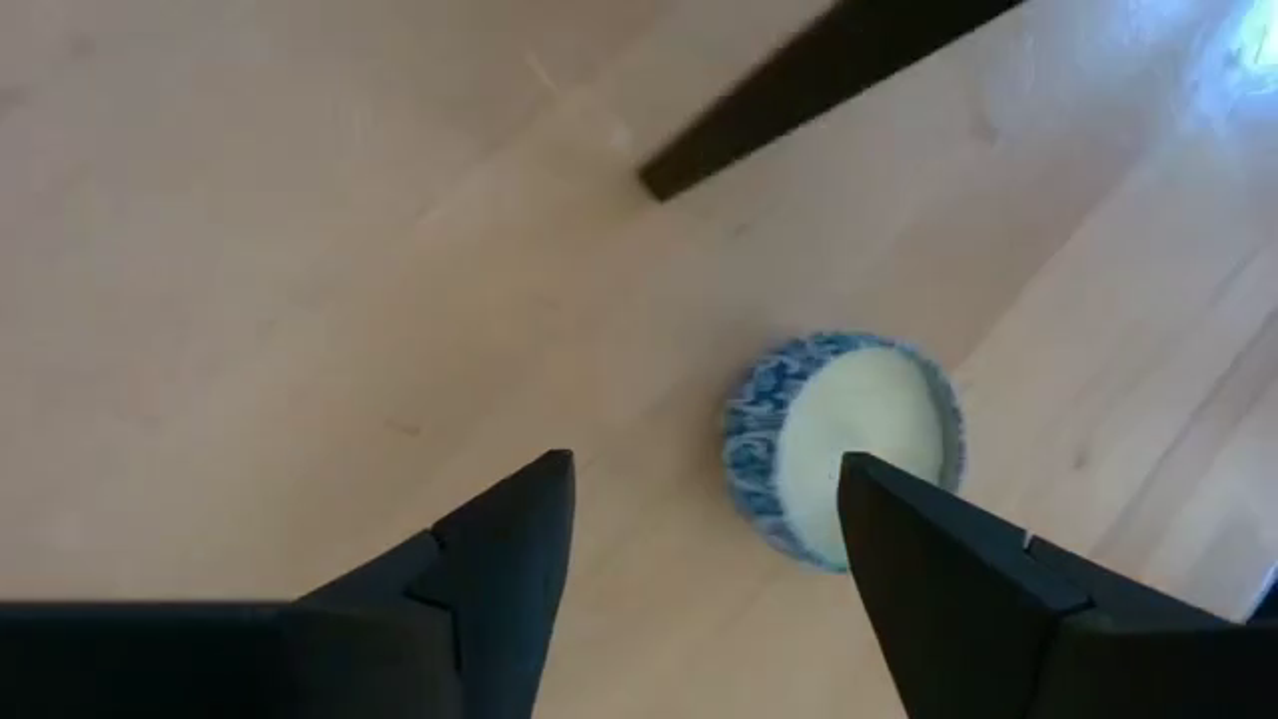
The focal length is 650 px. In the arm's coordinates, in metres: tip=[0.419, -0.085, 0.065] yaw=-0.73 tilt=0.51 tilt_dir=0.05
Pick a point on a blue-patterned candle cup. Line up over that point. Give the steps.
Blue-patterned candle cup: at (791, 428)
Going straight down, the gripper lands at: (591, 437)
Error right in the image ≈ 0.038 m
Error up in the image ≈ 0.004 m
Image right, in the arm's axes = (cos(yaw), sin(yaw)) = (cos(-0.73), sin(-0.73)) = (0.745, -0.667)
Image up, in the arm's axes = (-sin(yaw), cos(yaw)) = (0.667, 0.745)
Move = error right × image right + error up × image up = 0.038 × (0.745, -0.667) + 0.004 × (0.667, 0.745) = (0.031, -0.022) m
New position = tip + move = (0.419, -0.085) + (0.031, -0.022) = (0.450, -0.107) m
Length of the move = √(0.031² + (-0.022)²) = 0.038 m
Lined up before the move (within 0.02 m)? 0.038 ≥ 0.02, so no
